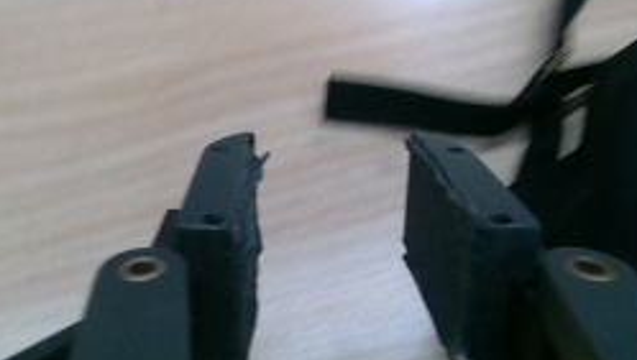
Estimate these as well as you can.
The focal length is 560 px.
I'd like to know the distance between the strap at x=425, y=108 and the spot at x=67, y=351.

about 16.3 centimeters

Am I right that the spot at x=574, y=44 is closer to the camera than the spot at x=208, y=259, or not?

no

